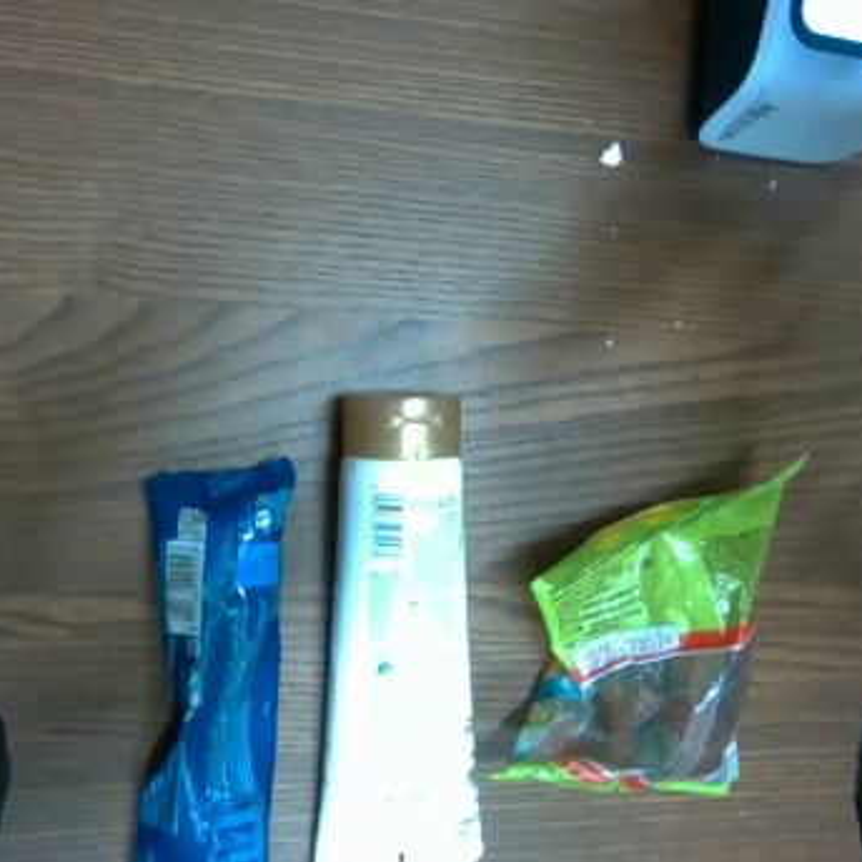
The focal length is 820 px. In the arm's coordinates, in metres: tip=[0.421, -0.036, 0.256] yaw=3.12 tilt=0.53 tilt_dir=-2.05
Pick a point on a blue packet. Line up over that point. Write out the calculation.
Blue packet: at (221, 509)
Where the gripper would land: (271, 546)
Error right in the image ≈ -0.019 m
Error up in the image ≈ 0.015 m
Image right, in the arm's axes = (cos(yaw), sin(yaw)) = (cos(3.12), sin(3.12)) = (-1.000, 0.022)
Image up, in the arm's axes = (-sin(yaw), cos(yaw)) = (-0.022, -1.000)
Move = error right × image right + error up × image up = -0.019 × (-1.000, 0.022) + 0.015 × (-0.022, -1.000) = (0.019, -0.015) m
Goal = tip + move = (0.421, -0.036) + (0.019, -0.015) = (0.440, -0.051) m
Length of the move = √(0.019² + (-0.015)²) = 0.024 m
Lined up before moving (within 0.02 m)? 0.024 ≥ 0.02, so no
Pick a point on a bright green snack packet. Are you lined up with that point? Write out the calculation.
Bright green snack packet: at (645, 600)
Where the gripper would land: (271, 546)
Error right in the image ≈ 0.161 m
Error up in the image ≈ -0.025 m
Image right, in the arm's axes = (cos(yaw), sin(yaw)) = (cos(3.12), sin(3.12)) = (-1.000, 0.022)
Image up, in the arm's axes = (-sin(yaw), cos(yaw)) = (-0.022, -1.000)
Move = error right × image right + error up × image up = 0.161 × (-1.000, 0.022) + (-0.025) × (-0.022, -1.000) = (-0.160, 0.029) m
Goal = tip + move = (0.421, -0.036) + (-0.160, 0.029) = (0.261, -0.007) m
Length of the move = √((-0.160)² + 0.029²) = 0.163 m
Lined up (within 0.02 m)? 0.163 ≥ 0.02, so no
